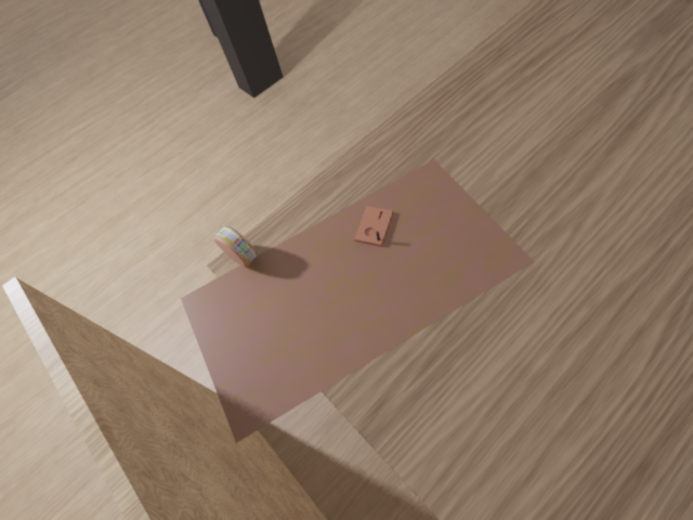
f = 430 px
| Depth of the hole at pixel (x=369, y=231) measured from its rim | 0.5 cm |
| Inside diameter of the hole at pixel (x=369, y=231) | 2.1 cm |
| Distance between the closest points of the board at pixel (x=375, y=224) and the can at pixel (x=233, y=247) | 19.5 cm |
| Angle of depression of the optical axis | 59 degrees |
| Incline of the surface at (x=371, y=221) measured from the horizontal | 0 degrees |
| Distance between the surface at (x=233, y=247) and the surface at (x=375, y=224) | 27.9 cm |
